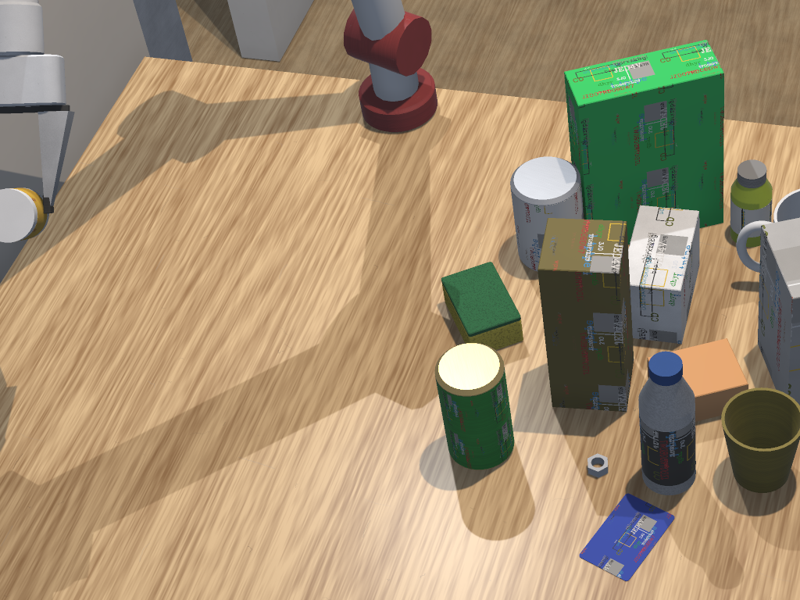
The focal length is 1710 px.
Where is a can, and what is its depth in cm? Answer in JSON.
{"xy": [475, 405], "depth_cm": 160.2}
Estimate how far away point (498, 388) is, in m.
1.603
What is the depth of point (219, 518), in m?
1.680
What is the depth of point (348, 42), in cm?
198.3
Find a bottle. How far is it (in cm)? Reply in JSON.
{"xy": [750, 199], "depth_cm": 178.7}
